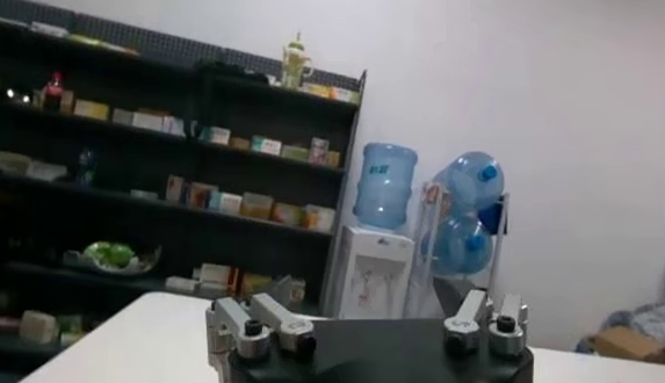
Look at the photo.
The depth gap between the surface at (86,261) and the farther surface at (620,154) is 58 centimeters.
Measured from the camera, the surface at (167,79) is 196 centimeters away.
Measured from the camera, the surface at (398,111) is 214 centimeters away.
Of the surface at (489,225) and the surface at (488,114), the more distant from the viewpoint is the surface at (488,114).
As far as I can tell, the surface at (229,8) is 206 centimeters from the camera.
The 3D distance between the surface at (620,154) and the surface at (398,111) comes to 144 centimeters.
